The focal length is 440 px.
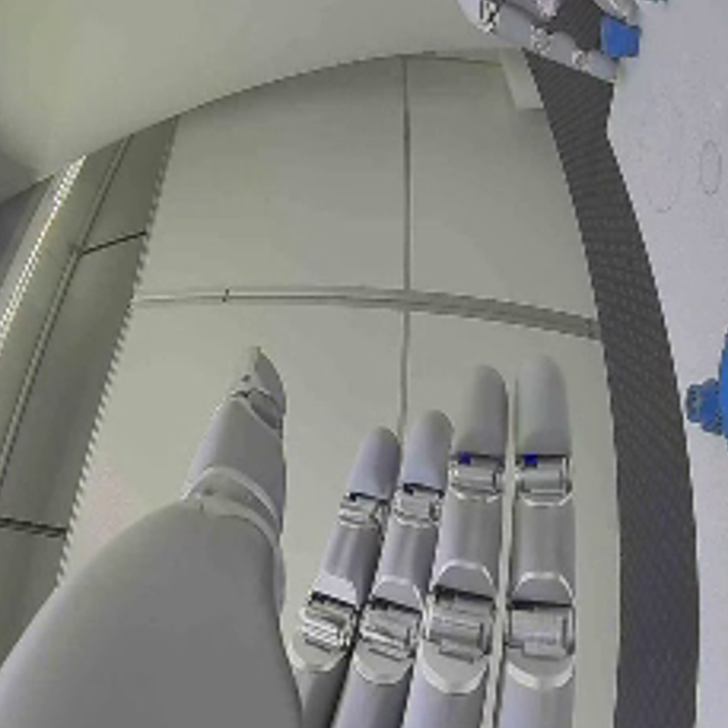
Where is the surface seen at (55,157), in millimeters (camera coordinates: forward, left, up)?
(1423, 1153, 763)

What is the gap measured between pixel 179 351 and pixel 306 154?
67.2 centimetres

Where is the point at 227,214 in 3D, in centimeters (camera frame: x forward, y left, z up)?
(132.1, 40.6, 39.3)

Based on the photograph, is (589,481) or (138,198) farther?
(138,198)

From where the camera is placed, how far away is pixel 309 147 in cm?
141.3

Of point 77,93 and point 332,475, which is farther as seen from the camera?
point 77,93

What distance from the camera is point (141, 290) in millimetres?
1225

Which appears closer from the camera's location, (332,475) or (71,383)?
(332,475)

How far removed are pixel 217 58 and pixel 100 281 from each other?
95.5cm

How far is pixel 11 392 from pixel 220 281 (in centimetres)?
115.8

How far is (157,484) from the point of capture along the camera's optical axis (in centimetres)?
97.7

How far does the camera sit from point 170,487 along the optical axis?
3.133ft

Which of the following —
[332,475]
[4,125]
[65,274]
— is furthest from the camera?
[65,274]

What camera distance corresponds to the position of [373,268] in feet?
3.955

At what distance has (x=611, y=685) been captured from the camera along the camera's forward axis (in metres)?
0.800

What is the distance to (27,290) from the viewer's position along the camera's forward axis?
1.560 m

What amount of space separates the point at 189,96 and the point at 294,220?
0.594 metres

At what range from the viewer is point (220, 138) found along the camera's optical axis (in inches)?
58.10

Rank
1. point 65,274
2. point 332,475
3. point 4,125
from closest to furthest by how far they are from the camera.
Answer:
point 332,475 < point 4,125 < point 65,274

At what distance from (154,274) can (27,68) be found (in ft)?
2.633

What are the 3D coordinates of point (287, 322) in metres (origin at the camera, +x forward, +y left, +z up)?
(1.149, 0.198, 0.090)

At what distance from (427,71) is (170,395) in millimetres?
1300

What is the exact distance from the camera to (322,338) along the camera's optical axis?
1.125 metres
